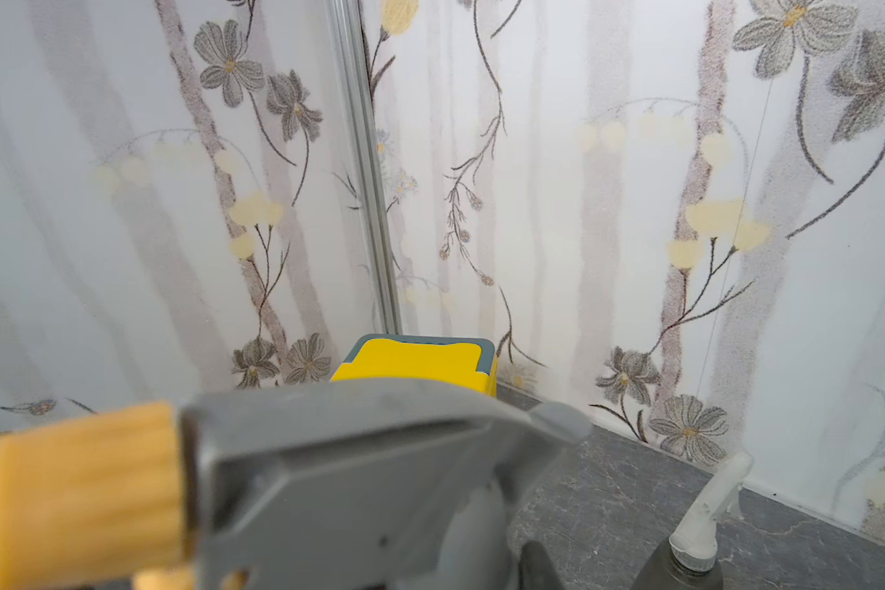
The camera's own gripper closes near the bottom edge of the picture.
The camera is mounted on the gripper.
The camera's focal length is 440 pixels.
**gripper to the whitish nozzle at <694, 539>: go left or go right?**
right

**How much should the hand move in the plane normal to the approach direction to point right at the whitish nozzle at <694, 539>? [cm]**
right by 19.0 and down by 19.6

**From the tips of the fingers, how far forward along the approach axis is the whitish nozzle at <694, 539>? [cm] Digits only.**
17.1

